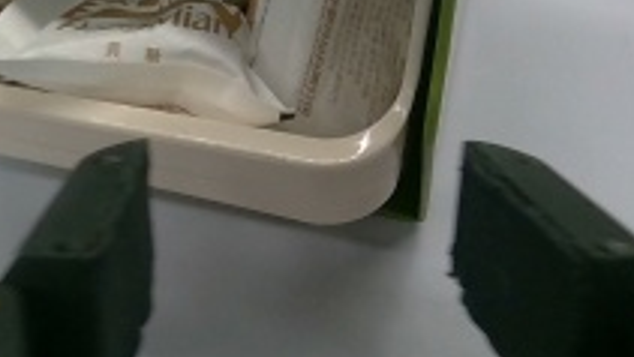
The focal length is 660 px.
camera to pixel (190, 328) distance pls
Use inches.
approximately 6.3in
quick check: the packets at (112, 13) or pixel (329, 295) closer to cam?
the packets at (112, 13)
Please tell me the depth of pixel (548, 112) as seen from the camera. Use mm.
approximately 203mm
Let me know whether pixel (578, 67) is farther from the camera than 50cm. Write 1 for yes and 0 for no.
0
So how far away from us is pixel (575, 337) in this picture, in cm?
approximately 7.5cm
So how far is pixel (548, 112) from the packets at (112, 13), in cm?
approximately 13.3cm
